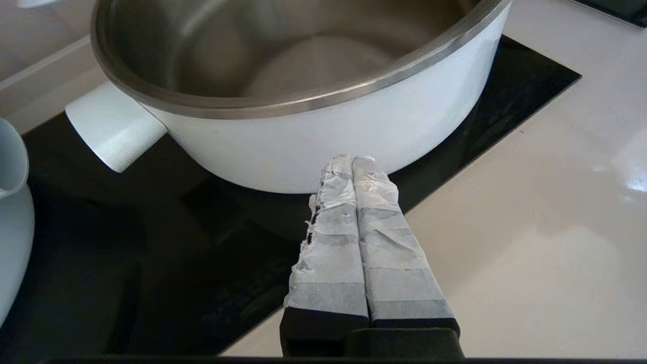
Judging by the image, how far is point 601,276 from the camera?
21.3 centimetres

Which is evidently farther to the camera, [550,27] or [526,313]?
[550,27]

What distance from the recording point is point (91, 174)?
0.326 metres

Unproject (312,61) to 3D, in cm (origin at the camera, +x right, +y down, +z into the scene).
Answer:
(-1.3, -13.1, 34.5)

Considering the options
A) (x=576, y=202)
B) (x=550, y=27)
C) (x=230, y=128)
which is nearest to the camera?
(x=230, y=128)

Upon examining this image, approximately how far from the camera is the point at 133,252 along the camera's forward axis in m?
0.277

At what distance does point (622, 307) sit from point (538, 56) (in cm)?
21.9

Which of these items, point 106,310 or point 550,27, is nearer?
point 106,310

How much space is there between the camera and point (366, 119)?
192 mm

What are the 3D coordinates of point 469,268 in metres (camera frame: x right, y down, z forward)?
(0.102, 0.057, 0.229)

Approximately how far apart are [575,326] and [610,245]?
0.063 m

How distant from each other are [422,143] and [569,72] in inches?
6.52

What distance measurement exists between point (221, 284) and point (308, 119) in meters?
0.150

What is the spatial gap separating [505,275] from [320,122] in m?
0.163

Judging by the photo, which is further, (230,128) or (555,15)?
(555,15)

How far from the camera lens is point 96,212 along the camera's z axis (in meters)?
0.303

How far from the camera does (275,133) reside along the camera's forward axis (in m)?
0.191

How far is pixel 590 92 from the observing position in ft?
0.903

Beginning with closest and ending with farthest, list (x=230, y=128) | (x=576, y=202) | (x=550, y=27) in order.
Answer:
1. (x=230, y=128)
2. (x=576, y=202)
3. (x=550, y=27)

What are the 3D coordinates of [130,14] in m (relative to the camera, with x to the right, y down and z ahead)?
(-0.172, -0.152, 0.288)

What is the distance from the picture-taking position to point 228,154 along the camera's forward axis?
0.728 ft

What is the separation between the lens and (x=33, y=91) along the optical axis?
42.2 cm

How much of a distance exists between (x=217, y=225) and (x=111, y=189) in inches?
4.87
